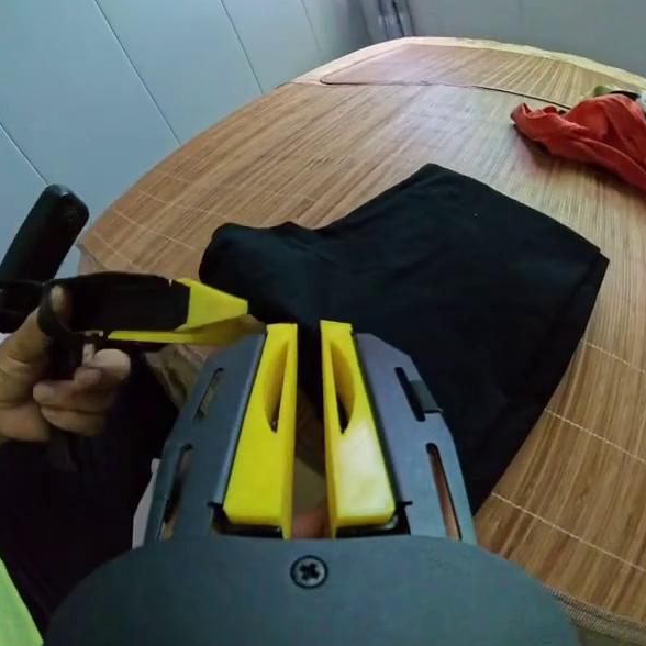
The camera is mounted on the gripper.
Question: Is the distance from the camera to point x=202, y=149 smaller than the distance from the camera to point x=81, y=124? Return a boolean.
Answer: true

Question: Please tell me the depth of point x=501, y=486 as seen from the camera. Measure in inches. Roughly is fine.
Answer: 9 inches

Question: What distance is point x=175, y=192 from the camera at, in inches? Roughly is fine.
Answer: 31 inches

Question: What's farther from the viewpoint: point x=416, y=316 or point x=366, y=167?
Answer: point x=366, y=167

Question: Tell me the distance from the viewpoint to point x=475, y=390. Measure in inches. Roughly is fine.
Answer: 11 inches

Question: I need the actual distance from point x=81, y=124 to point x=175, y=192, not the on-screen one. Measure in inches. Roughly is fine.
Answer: 51 inches

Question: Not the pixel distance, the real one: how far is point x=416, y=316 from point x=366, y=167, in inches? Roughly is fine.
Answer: 16 inches

